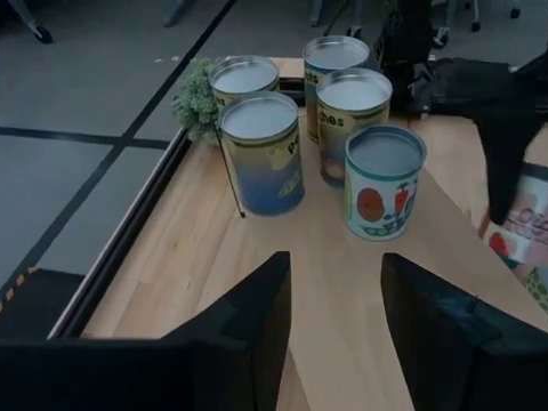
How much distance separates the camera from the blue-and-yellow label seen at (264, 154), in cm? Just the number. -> 30.7
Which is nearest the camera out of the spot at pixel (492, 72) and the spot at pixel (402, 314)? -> spot at pixel (402, 314)
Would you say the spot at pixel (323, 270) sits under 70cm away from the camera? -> Yep.
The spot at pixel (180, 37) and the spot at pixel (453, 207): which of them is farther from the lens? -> spot at pixel (180, 37)
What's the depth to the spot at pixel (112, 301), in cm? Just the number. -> 50.4
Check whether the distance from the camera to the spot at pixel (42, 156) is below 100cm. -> Nope.
